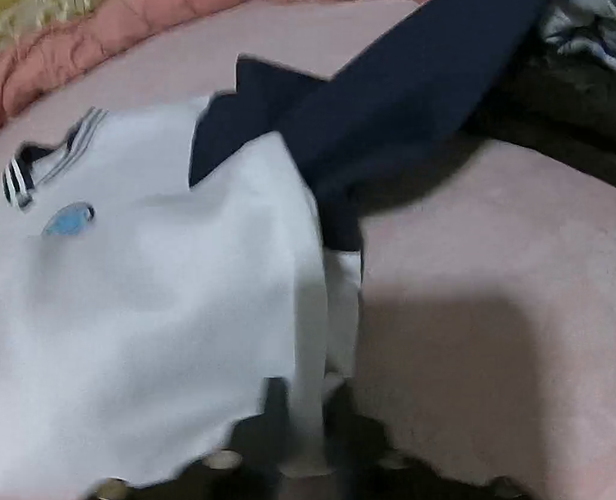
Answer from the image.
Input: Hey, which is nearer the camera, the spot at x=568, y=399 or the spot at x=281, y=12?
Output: The spot at x=568, y=399
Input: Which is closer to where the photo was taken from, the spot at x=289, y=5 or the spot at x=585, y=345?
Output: The spot at x=585, y=345
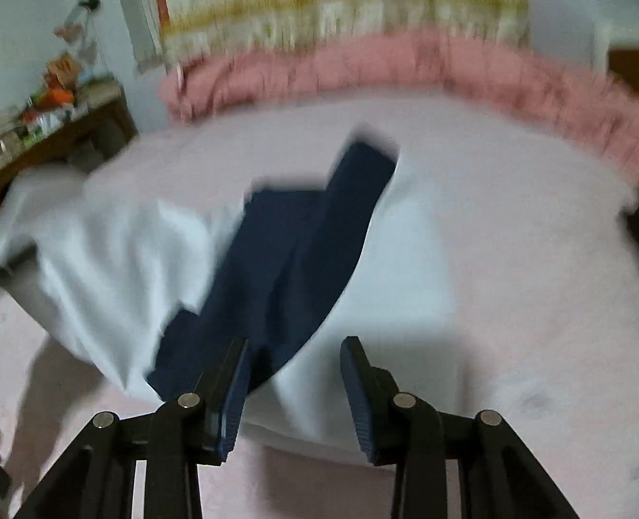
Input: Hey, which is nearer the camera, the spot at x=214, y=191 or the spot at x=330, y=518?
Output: The spot at x=330, y=518
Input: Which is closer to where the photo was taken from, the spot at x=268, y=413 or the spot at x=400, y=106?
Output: The spot at x=268, y=413
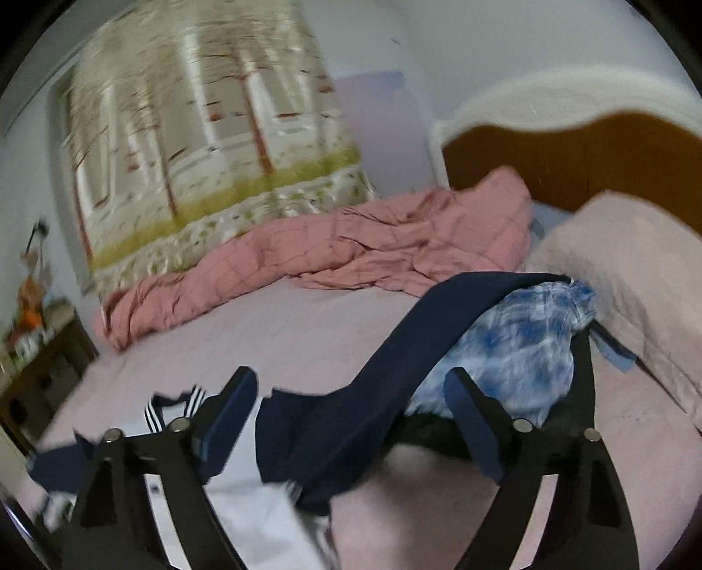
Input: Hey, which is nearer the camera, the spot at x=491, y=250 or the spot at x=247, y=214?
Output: The spot at x=491, y=250
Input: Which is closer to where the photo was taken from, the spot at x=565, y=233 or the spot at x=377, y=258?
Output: The spot at x=565, y=233
